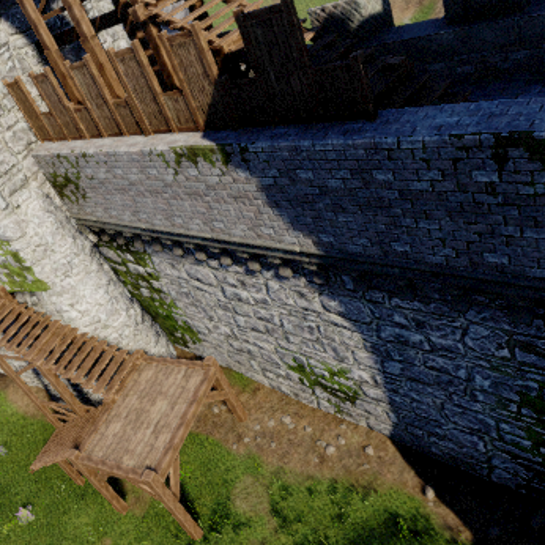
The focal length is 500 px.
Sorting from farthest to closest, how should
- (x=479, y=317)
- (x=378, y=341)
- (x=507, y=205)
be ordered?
(x=378, y=341) → (x=479, y=317) → (x=507, y=205)

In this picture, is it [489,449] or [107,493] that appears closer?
[489,449]

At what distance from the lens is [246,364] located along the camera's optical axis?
17908 mm

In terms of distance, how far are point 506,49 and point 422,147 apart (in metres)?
4.02

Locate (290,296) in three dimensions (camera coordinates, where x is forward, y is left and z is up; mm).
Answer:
(13351, -382, -622)

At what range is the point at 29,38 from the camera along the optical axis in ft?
50.4

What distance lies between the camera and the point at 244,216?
11221mm

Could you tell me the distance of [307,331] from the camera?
46.1 ft

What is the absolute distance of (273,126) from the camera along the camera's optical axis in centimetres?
981

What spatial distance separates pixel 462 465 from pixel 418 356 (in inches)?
162

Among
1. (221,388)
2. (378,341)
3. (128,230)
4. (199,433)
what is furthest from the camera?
(199,433)

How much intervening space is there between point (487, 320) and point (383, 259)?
2254 mm

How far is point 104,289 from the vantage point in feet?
55.8

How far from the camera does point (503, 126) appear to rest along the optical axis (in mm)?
7114

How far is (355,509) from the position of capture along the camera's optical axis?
47.8 ft

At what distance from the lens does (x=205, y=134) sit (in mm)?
10818

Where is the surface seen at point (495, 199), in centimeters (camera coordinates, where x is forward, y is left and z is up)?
(771, -307, 105)

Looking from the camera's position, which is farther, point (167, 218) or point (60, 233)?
point (60, 233)

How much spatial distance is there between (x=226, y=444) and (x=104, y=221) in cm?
838

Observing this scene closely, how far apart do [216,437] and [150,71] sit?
11954 mm

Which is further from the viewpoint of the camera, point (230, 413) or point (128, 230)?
point (230, 413)

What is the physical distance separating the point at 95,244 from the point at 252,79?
11.6 meters

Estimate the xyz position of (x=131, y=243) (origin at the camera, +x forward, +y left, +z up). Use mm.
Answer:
(16673, 4868, 1001)
